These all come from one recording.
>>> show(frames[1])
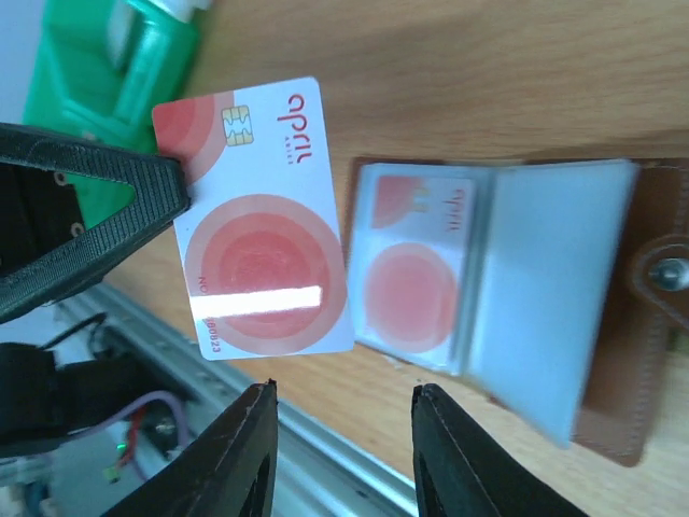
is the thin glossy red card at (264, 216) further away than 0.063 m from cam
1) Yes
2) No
1
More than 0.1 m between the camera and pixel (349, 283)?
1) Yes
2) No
1
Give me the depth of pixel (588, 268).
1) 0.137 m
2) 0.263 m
1
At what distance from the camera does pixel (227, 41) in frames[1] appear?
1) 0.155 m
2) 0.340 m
2
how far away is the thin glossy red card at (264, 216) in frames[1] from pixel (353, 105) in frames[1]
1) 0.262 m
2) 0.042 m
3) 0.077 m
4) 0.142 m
4
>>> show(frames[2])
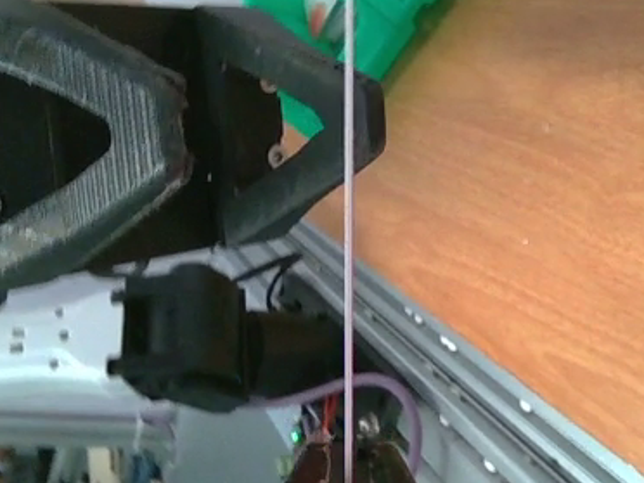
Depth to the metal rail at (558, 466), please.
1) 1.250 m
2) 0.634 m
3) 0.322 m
3
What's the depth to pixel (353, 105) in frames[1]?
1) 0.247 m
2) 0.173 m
1
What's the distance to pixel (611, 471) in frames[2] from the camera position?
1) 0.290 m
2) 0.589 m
1
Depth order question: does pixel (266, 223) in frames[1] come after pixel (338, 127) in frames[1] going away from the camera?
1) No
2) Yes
1
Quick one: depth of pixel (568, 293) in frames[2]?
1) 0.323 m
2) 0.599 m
1
